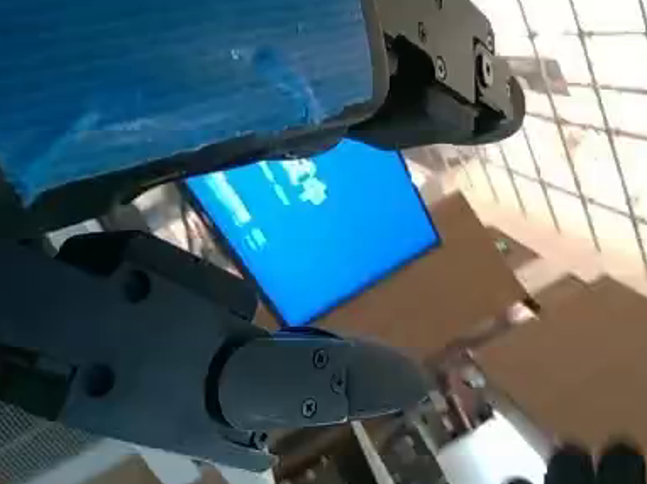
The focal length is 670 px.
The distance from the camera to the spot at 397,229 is 113 cm.
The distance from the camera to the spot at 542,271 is 390 cm.
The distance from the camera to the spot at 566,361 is 274 cm.
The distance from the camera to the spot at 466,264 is 334 cm.
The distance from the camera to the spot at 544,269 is 390 cm.
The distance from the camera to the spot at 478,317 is 310 cm.
